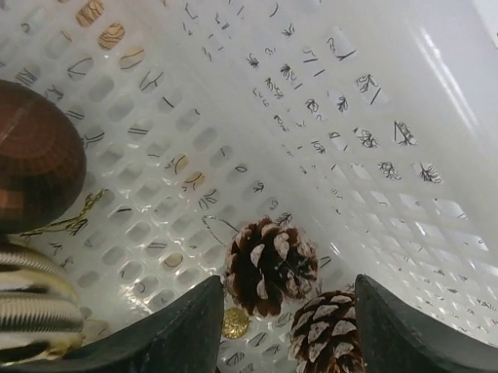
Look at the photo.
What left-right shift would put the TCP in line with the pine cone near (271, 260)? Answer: 0.6 cm to the left
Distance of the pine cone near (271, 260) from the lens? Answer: 14.9 cm
